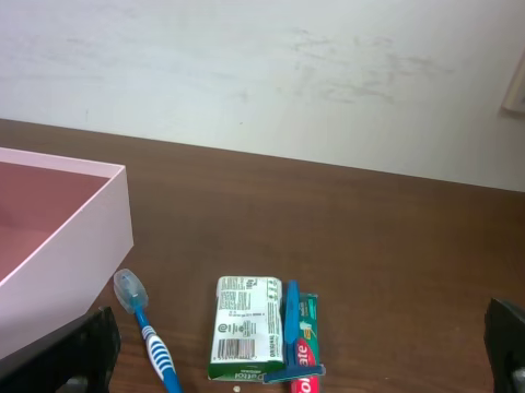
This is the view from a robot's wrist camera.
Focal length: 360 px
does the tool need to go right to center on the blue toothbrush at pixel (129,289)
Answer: Nope
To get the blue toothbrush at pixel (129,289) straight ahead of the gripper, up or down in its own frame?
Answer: It's down in the gripper's frame.
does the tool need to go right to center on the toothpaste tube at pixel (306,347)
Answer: Yep
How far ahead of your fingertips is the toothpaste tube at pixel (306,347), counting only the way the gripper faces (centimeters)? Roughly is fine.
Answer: 12 cm.
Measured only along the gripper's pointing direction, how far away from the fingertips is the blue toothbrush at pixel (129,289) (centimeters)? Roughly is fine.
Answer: About 16 cm along the axis.
